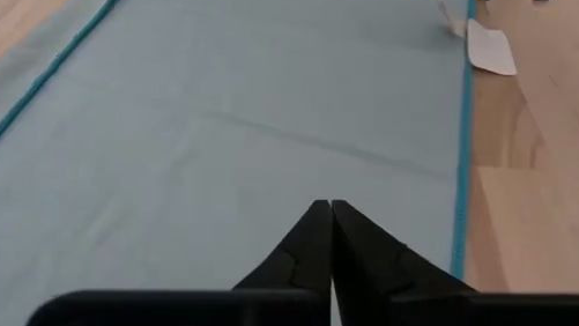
- Is the spot at pixel x=524, y=243 less than 0.14 metres from the camera? True or false?
- false
- Does the gap between the lens and the spot at pixel x=67, y=177 exceed 0.3 metres? True or false?
- false
- Measure the spot at pixel x=38, y=64 to the spot at pixel x=219, y=171, straight line. Roughly is fine. Use a full sentence.
- The spot at pixel x=38, y=64 and the spot at pixel x=219, y=171 sit about 0.16 metres from each other.
- So is the spot at pixel x=131, y=69 further from the camera than 0.1 metres, would you say? True or false?
- true
- Is it more than 0.16 metres from the camera to the spot at pixel x=38, y=64? True or false?
- true
